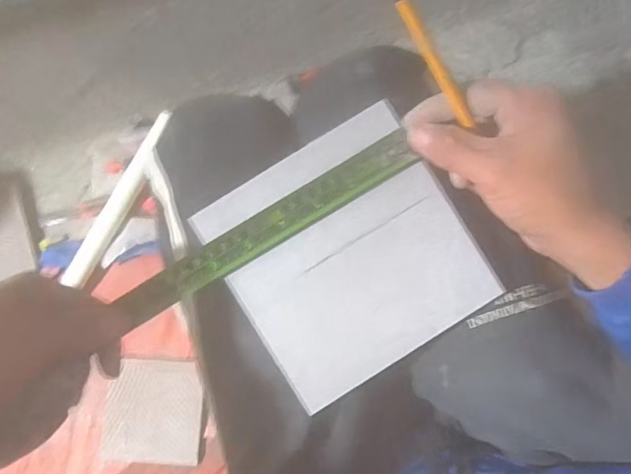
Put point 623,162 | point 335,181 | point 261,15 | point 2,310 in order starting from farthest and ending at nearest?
1. point 623,162
2. point 261,15
3. point 335,181
4. point 2,310

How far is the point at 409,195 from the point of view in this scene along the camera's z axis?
319mm

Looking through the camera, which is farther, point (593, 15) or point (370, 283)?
point (593, 15)

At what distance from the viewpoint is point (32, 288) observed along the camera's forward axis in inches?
10.79

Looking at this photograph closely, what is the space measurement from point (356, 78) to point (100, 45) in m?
0.39

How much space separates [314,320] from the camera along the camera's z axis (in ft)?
1.05

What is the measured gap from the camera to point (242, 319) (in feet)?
1.06

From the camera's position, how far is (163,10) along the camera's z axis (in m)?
0.56

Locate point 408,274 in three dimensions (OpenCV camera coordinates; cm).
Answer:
(6.1, 2.4, 31.9)

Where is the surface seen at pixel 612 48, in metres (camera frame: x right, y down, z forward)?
(0.471, -0.299, 0.767)

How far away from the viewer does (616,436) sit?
0.33 meters

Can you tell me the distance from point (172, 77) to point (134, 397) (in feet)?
1.55

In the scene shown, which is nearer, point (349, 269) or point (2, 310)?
point (2, 310)

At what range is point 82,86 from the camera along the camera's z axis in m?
0.65

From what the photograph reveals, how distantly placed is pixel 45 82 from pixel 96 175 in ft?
0.73

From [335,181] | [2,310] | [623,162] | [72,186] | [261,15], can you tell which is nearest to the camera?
[2,310]

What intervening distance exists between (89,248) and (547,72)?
762 mm

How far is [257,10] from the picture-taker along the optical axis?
0.61 m

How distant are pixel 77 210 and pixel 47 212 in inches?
1.96

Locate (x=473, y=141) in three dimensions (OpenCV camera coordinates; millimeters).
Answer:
(90, -55, 279)

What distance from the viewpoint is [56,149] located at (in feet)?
2.60

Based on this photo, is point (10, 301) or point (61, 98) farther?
point (61, 98)

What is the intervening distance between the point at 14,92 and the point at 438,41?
60.2cm
